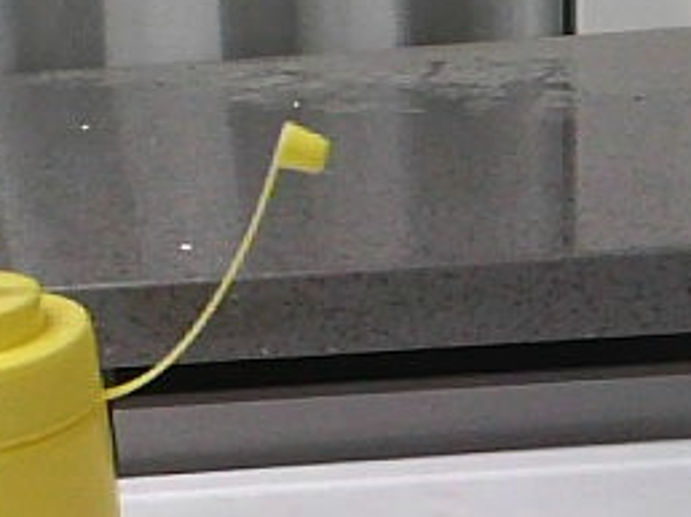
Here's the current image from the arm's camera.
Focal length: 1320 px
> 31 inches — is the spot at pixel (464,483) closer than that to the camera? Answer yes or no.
Yes
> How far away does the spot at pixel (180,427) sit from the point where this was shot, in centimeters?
60.8 centimeters
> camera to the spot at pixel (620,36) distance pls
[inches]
45.8 inches
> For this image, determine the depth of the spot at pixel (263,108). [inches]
37.1 inches
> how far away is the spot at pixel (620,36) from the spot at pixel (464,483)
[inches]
26.5 inches
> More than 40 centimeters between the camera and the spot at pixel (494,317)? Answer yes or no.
Yes
